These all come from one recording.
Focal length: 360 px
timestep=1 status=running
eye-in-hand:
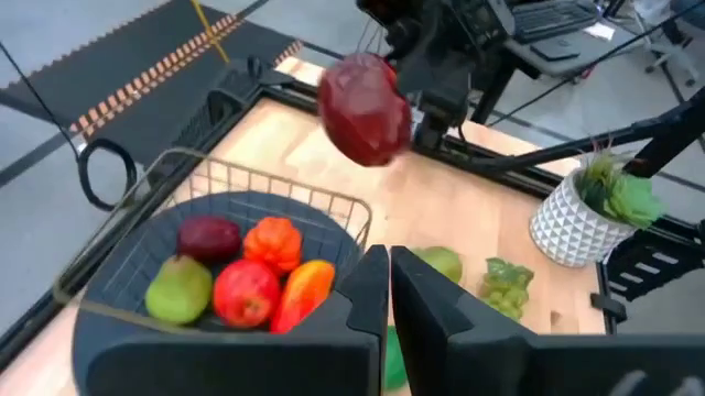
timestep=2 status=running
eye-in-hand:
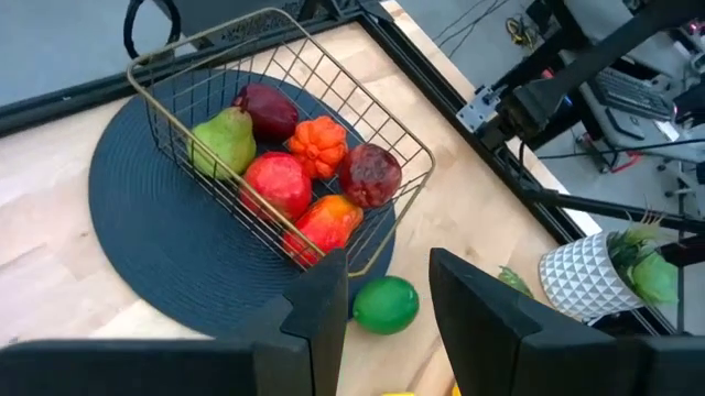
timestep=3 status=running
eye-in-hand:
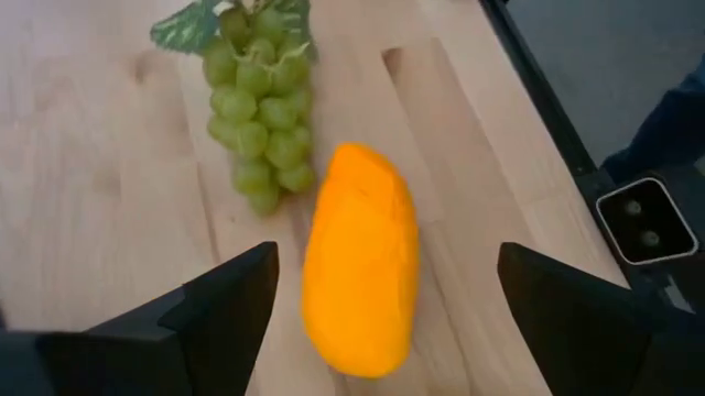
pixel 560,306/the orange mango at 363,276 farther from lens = orange mango at 363,276
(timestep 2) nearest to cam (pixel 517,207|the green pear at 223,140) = green pear at 223,140
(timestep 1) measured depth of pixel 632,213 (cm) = 52.6
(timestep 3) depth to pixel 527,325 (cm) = 9.2
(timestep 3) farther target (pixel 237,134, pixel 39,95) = pixel 39,95
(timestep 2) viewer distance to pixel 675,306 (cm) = 261.0
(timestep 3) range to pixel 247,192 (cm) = 19.5
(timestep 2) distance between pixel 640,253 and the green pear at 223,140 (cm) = 62.1
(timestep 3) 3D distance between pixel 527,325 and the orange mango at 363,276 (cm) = 7.7
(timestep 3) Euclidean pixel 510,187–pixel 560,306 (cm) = 16.1
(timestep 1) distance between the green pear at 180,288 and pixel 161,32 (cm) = 250.4
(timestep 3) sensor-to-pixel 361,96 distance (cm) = 24.6
